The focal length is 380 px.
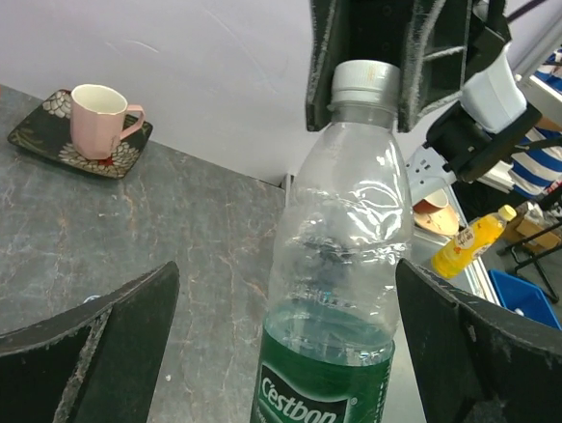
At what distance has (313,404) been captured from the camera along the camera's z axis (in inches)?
5.96

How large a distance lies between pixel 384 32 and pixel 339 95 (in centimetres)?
7.2

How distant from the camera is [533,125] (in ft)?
1.471

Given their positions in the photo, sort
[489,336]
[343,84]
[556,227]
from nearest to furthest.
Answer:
[489,336]
[343,84]
[556,227]

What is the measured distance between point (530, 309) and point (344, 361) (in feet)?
6.426

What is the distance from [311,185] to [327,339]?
0.206 ft

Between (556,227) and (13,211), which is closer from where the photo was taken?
(13,211)

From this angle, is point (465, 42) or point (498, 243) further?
point (498, 243)

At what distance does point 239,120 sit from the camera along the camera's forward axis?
81.8 cm

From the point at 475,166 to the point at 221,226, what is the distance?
1.454 feet

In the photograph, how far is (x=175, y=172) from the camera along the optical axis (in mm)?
763

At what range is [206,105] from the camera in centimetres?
79.7

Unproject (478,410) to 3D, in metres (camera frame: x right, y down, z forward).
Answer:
(0.045, 0.045, 0.084)

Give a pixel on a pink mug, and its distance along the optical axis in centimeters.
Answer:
(99, 118), 60.8 centimeters

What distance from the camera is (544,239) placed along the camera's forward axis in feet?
9.170

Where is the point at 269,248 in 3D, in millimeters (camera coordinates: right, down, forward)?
(-22, 72, 732)

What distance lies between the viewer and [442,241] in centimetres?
99.6

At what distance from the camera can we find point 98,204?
2.089 feet
